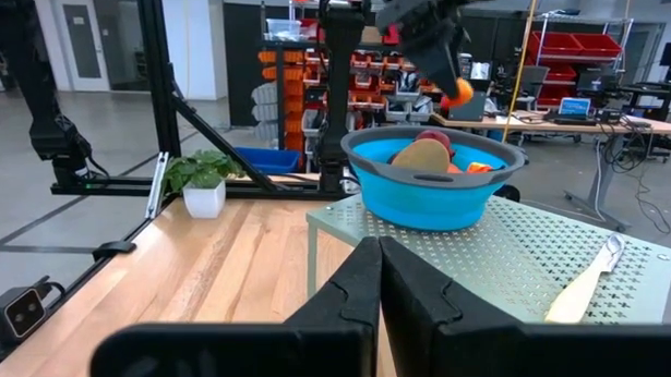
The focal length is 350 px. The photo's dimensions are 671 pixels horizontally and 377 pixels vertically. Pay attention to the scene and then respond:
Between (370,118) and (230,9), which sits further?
(230,9)

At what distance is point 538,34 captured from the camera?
4574mm

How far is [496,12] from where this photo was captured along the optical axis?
15.093ft

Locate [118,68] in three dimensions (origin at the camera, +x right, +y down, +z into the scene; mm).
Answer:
(-3318, -1842, 5429)

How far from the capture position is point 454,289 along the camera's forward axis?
0.229ft

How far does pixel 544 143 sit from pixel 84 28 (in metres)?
6.958

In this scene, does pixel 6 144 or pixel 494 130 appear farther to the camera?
pixel 6 144

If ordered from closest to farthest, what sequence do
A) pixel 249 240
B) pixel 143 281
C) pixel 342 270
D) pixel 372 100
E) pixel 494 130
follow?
1. pixel 342 270
2. pixel 143 281
3. pixel 249 240
4. pixel 372 100
5. pixel 494 130

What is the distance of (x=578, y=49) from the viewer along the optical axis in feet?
14.953

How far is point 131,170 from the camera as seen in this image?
128.81 inches

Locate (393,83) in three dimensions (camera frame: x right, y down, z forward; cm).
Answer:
(39.6, -72.0, 241.7)

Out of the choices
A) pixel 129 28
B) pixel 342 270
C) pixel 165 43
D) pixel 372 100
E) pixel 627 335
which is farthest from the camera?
pixel 129 28

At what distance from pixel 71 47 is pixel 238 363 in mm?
6913

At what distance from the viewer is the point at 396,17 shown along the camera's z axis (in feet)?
1.118

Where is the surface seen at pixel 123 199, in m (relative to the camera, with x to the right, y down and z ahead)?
(-1.705, 0.093, 2.859)

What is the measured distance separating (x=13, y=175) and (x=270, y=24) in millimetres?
2695

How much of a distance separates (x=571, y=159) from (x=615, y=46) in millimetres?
1667

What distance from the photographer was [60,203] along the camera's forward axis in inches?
107.30

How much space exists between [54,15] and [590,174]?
7.414 metres

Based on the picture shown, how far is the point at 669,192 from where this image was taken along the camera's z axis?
338.3 centimetres

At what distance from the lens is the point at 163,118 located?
2.475 ft

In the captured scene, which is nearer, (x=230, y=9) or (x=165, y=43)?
(x=165, y=43)

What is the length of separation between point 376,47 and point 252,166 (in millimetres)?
1782
